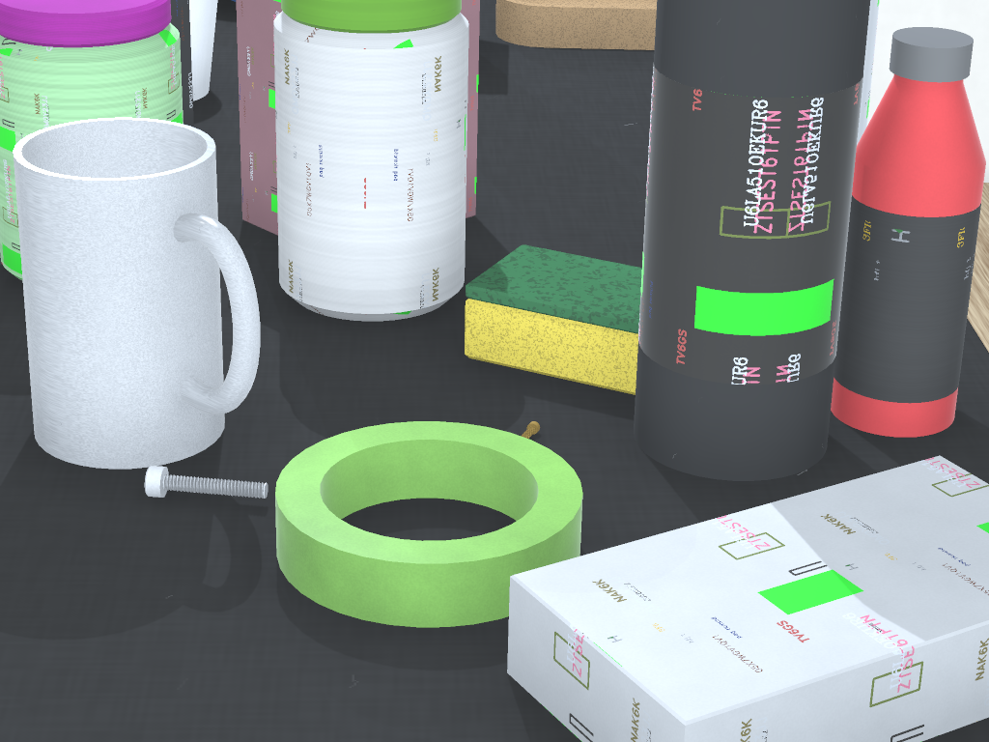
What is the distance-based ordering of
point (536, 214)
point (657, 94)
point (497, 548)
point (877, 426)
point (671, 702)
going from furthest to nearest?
point (536, 214)
point (877, 426)
point (657, 94)
point (497, 548)
point (671, 702)

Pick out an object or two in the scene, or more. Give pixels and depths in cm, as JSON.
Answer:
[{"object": "sponge", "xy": [557, 317], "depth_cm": 86.6}]

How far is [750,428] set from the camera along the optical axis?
0.79 meters

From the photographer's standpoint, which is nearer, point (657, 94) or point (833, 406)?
point (657, 94)

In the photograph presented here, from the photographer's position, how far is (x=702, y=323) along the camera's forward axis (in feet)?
2.54

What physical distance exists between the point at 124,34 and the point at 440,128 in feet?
0.47

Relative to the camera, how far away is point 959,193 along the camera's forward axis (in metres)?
0.79

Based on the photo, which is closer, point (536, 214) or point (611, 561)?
point (611, 561)

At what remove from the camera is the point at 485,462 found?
2.511 ft

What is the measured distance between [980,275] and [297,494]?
2639mm

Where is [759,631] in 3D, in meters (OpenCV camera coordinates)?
(0.079, 0.077, 0.627)

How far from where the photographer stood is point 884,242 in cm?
80.4

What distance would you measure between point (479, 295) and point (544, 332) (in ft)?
0.10

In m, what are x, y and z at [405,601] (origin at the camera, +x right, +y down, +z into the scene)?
(-0.029, 0.075, 0.691)

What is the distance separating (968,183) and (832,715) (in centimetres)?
26.2

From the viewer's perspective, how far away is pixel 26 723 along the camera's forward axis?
2.096ft

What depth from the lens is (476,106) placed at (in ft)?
3.37

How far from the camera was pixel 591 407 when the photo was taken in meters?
0.85
